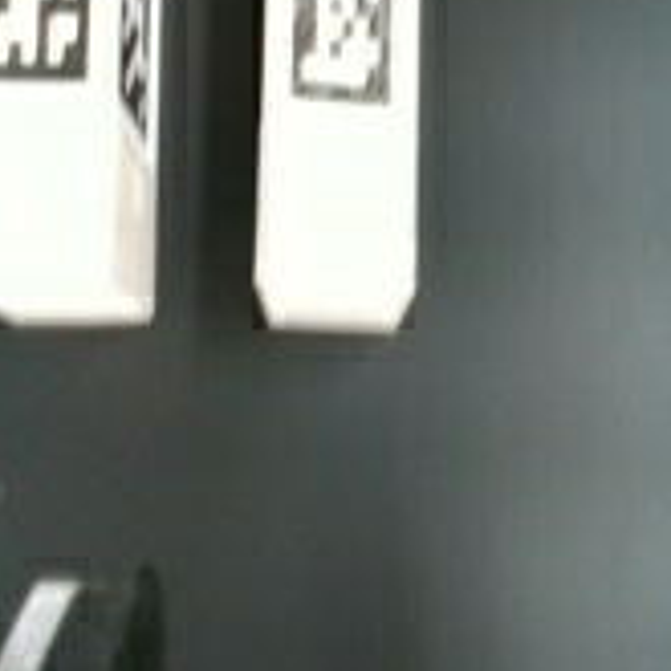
point (307,91) depth value - 12 cm.
point (286,6) vs point (546,79) closest - Point (286,6).
point (416,555) depth - 15 cm.
est. distance point (197,620) to point (307,91) - 7 cm.
distance from camera to point (197,620) - 15 cm.
point (286,6) to point (258,392) dist - 5 cm.
